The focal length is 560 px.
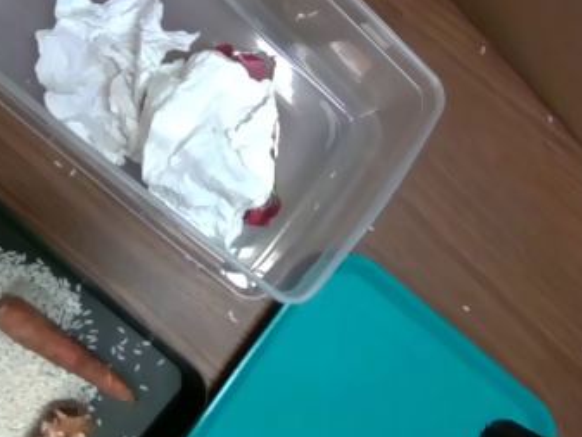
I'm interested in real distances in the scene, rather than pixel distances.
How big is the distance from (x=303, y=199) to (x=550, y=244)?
25.6 centimetres

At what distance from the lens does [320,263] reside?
0.372 metres

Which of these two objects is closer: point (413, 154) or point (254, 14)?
point (413, 154)

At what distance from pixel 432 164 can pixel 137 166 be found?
26.2 centimetres

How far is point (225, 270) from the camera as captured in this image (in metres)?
0.440

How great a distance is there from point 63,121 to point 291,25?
18.9 centimetres

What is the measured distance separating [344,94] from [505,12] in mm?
160

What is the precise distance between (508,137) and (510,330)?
0.178 meters

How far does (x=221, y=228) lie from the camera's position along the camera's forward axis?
1.353 ft

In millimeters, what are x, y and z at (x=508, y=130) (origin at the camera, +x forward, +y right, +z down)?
(549, 196, -80)

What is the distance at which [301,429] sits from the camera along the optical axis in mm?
460

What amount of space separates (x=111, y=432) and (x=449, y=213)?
1.121 ft

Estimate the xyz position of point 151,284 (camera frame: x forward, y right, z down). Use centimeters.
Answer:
(41.8, -10.8, 5.0)

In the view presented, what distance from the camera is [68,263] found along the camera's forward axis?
15.48 inches

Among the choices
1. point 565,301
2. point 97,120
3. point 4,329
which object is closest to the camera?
point 4,329

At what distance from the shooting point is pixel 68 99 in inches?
15.08

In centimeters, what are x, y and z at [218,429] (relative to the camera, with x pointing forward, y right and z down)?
(43.3, -5.8, 16.7)

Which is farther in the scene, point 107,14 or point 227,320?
point 227,320

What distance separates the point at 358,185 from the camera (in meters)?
0.437

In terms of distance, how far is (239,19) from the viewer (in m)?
0.449

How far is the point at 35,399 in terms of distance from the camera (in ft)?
1.239

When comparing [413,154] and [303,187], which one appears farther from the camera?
[303,187]

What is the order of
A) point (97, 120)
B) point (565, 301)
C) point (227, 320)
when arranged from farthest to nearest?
point (565, 301) → point (227, 320) → point (97, 120)
